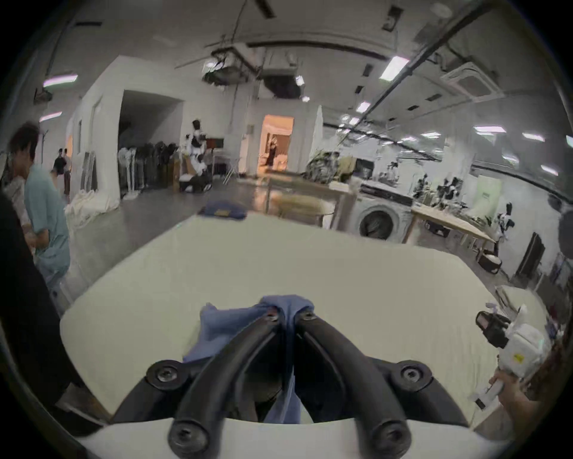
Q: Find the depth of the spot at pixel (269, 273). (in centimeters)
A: 59.0 cm
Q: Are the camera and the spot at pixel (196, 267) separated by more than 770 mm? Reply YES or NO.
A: NO
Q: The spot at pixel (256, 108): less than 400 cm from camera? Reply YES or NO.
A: NO
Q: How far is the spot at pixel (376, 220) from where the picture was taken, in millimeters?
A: 1506 mm
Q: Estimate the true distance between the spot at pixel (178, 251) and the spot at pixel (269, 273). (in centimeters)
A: 37.6 cm
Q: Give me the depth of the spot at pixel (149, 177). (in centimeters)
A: 341.4 cm
